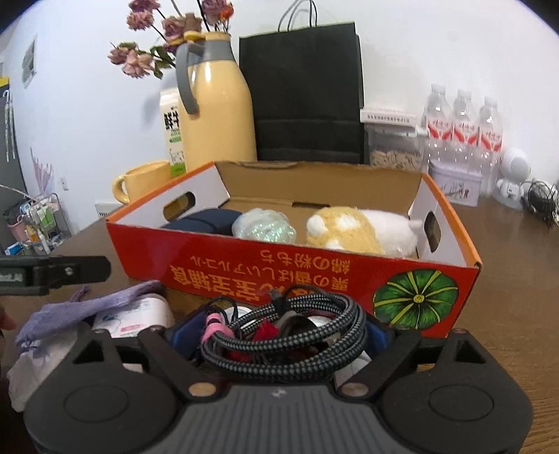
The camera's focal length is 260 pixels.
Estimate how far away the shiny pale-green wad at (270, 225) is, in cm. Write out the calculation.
Real span ~ 5.8 cm
Edges: (234, 222), (293, 228)
Apparent span = sqrt((293 - 234)**2 + (228 - 222)**2) = 59 px
Depth = focal length * real span / apparent span = 260 * 5.8 / 59 = 25.6 cm
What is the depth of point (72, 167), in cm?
101.1
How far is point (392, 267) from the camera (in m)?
0.146
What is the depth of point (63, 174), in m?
1.080
